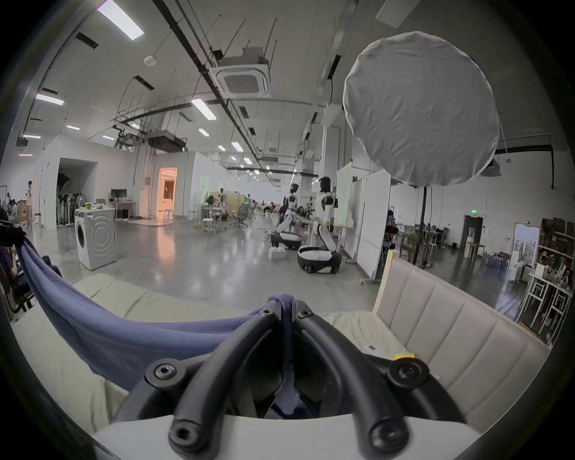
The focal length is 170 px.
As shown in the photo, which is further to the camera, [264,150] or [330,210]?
[264,150]

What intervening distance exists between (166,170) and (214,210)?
3243 mm

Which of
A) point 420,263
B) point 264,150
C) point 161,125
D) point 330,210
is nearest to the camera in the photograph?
point 330,210

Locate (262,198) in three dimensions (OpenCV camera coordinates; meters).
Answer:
(-1.026, -1.292, 6.803)

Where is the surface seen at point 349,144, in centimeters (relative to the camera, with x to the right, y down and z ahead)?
(222.6, -312.4, 540.2)

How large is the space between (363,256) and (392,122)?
2.58 m

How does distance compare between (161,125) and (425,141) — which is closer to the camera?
(425,141)

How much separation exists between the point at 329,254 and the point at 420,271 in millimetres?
2028

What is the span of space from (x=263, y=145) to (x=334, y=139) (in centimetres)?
346.2

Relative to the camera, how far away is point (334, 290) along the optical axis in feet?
6.86

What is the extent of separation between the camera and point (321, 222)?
2.52 metres

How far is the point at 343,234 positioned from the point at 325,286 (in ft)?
7.11

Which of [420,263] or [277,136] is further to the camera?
[277,136]

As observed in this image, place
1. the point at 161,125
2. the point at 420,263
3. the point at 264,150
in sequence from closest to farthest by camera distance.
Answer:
1. the point at 420,263
2. the point at 161,125
3. the point at 264,150

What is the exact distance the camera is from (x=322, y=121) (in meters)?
3.95

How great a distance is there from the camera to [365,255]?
2752 millimetres

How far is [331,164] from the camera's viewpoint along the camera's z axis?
549.5 cm

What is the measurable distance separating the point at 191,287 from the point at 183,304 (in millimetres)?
1236

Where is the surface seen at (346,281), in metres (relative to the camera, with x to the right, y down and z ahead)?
(0.871, 0.769, 2.366)

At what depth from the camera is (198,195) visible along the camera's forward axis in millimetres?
6155

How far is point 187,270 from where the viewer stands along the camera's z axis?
2208mm

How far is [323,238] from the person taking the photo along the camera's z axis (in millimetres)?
2680

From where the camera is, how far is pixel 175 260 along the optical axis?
8.145 feet
